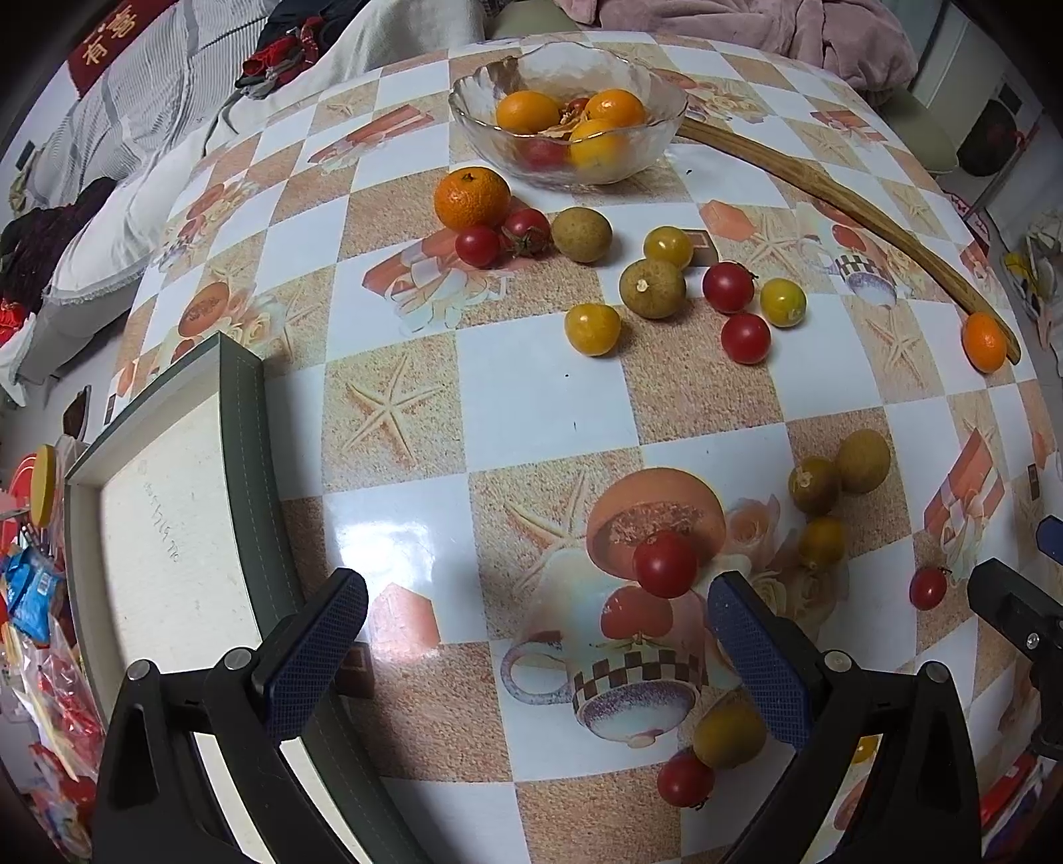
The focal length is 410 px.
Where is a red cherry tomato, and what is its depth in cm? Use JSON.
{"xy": [665, 563], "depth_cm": 12.3}
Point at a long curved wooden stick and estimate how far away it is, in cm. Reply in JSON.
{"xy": [831, 193], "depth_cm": 16.9}
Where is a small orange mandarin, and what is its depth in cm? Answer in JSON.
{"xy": [472, 198], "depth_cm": 15.9}
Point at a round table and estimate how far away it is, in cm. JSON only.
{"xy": [532, 399], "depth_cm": 16.0}
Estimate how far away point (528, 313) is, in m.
0.169
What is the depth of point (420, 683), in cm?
13.7
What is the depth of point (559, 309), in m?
0.169
